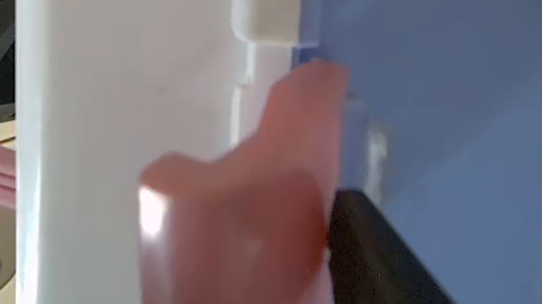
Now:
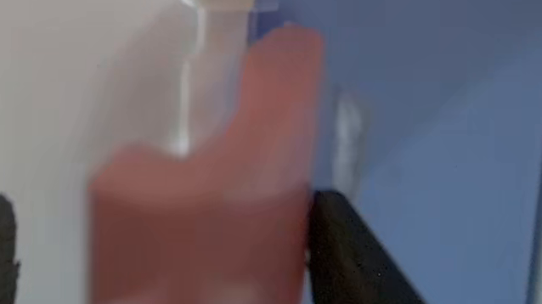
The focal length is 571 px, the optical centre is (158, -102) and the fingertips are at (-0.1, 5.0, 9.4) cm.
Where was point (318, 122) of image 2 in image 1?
[344, 142]
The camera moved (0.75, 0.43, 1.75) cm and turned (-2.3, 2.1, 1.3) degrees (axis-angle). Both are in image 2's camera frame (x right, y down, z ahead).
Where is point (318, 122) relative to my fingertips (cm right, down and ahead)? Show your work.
In image 1: (344, 142)
Lens distortion: small
Corrected for the turn = (344, 142) rotated by (2.3, -2.1, -1.3) degrees = (323, 109)
Parallax in y = 109 - 122 = -13 px
Pixels from centre = 109 - (-102) = 211 px
Depth = (focal length * move down - pixels from centre * move ahead) / parallax = (571 * 0.43 - 211 * 1.75) / (-13) = (245.53 - 369.25) / (-13) = -123.72 / (-13) = 9.5 cm
Right of the camera ~ 2.6 cm
Down from the camera ~ 3.5 cm
From the fingertips = (right, down, depth) - fingertips = (2.6, 3.5, 9.5) - (-0.1, 5.0, 9.4) = (2.7, -1.5, 0.1) cm
Is that point where the fingertips would close? maybe
